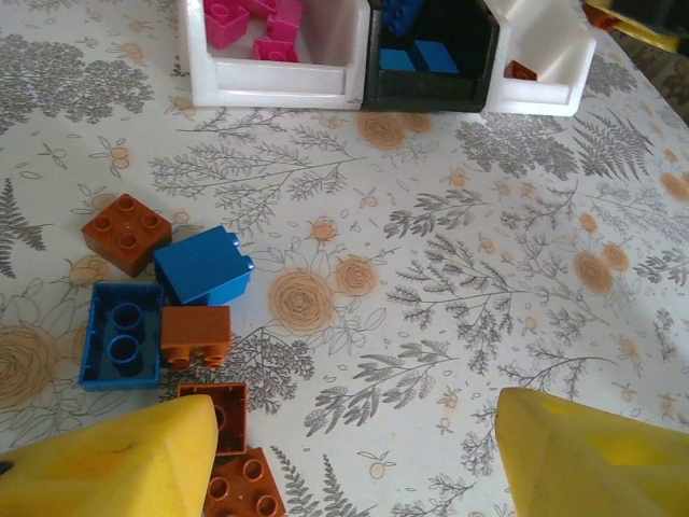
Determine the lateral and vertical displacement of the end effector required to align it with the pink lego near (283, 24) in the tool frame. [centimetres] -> 5.3 cm left; 9.5 cm up
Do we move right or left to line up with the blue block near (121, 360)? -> Left
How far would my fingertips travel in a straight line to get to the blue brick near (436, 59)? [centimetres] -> 35.0 cm
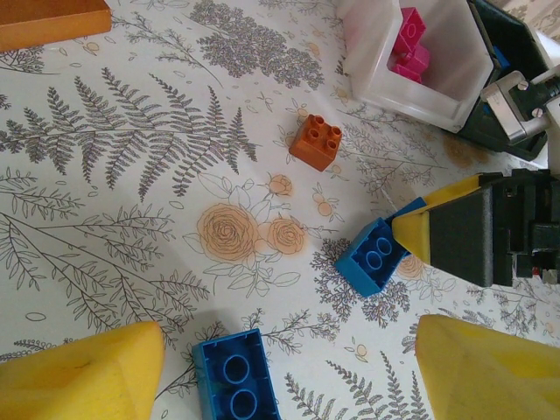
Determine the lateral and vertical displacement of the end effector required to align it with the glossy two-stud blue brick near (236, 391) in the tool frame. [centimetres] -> 2.4 cm left; 7.5 cm down
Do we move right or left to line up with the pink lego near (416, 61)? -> Right
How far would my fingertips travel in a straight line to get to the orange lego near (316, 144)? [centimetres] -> 18.7 cm
